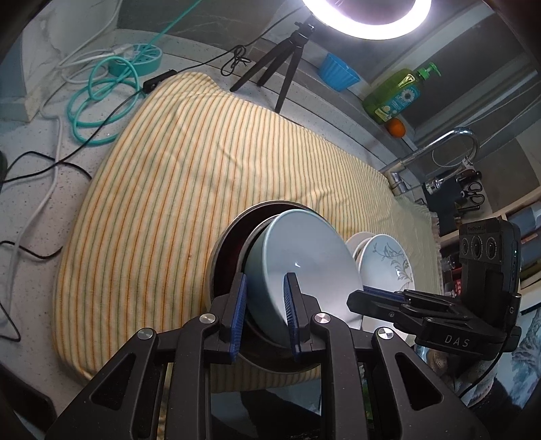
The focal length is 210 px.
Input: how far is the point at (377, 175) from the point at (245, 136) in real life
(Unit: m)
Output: 0.360 meters
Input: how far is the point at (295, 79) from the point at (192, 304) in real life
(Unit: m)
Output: 0.507 meters
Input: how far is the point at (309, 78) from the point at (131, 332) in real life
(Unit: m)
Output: 0.569 meters
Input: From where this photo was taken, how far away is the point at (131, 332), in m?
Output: 0.137 meters
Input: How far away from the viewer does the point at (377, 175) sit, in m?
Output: 0.463 meters
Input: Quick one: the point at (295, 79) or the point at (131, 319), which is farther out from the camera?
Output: The point at (295, 79)
